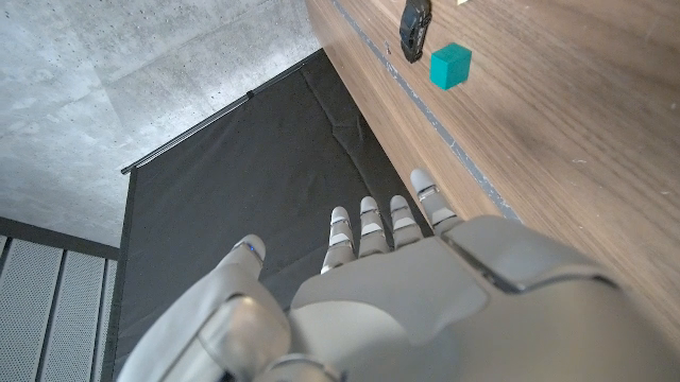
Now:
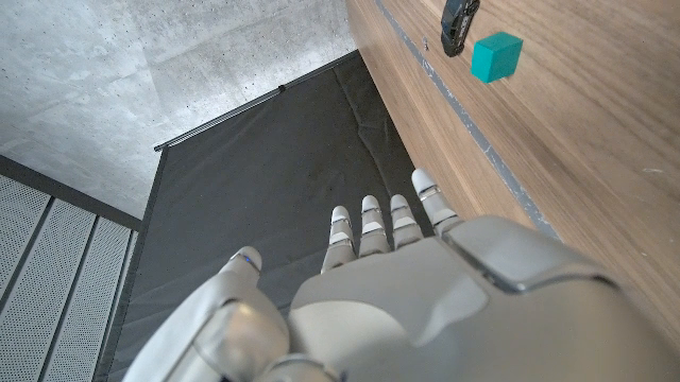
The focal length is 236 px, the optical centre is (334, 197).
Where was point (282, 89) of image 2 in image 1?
[250, 95]
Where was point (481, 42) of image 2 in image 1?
[437, 54]
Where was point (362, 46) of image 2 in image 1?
[327, 45]
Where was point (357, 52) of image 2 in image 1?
[322, 51]
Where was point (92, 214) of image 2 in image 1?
[59, 249]
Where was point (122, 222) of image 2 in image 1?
[95, 252]
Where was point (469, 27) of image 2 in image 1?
[424, 36]
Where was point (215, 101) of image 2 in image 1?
[181, 114]
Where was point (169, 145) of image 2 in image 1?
[138, 166]
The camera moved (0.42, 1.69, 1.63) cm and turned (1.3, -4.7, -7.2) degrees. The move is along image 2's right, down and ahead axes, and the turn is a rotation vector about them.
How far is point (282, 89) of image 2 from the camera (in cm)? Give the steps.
Match in image 1: (250, 95)
Lens distortion: small, but non-square pixels can throw off triangulation
Estimated depth: about 97.6 cm
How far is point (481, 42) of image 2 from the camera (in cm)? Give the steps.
Match in image 1: (437, 54)
Lens distortion: small, but non-square pixels can throw off triangulation
Estimated depth: about 20.8 cm
